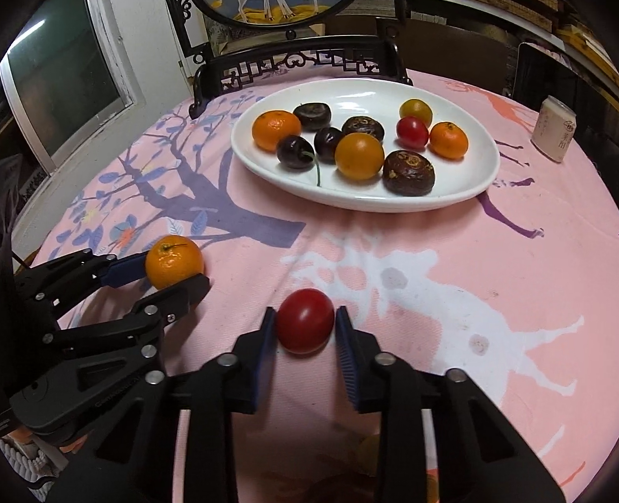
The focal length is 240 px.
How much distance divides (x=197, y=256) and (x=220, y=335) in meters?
0.051

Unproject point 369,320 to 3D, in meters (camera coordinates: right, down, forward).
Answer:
(0.033, 0.038, 0.125)

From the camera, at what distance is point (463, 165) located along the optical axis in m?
0.179

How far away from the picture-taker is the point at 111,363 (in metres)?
0.064

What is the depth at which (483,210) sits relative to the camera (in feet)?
0.521

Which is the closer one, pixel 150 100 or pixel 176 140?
pixel 176 140

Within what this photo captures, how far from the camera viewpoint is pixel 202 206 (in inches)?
7.68

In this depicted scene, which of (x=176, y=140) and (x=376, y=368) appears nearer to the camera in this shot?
(x=376, y=368)

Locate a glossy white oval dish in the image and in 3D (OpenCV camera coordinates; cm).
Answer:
(478, 181), at (12.3, -5.1, 14.0)

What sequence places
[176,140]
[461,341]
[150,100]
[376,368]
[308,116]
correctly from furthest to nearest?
[150,100] → [176,140] → [308,116] → [461,341] → [376,368]

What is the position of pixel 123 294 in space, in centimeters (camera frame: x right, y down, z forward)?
(-15.2, 3.5, 15.2)

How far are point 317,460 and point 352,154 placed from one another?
185 millimetres

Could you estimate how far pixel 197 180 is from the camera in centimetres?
22.0

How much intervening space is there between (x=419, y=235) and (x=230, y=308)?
0.432 feet

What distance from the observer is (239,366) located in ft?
0.248

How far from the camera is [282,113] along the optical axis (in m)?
0.192

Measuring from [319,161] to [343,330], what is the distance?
14.5 centimetres

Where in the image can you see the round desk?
(526, 240)

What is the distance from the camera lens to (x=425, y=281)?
0.440ft

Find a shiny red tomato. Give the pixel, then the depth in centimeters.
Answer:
[306, 320], 10.9 centimeters
